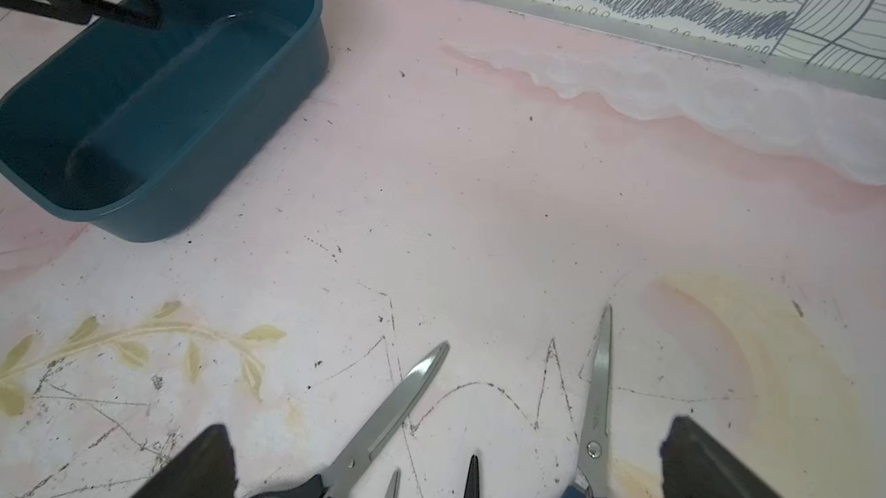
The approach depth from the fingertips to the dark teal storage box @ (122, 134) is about 12.4 inches.
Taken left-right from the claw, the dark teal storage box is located 11.4 inches left.
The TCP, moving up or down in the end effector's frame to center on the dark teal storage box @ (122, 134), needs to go 2.1 inches down.
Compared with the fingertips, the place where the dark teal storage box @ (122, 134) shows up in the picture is higher.
